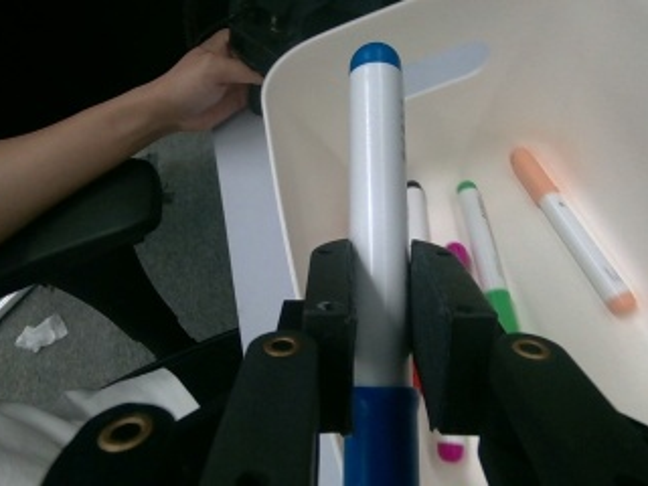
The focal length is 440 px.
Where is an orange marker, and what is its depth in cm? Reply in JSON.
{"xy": [614, 292], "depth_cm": 25.7}
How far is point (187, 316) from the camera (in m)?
1.15
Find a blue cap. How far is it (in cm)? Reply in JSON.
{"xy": [375, 53], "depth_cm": 14.1}
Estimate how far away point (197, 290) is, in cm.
118.3
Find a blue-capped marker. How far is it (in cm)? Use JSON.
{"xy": [381, 440], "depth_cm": 8.8}
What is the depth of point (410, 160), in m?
0.32
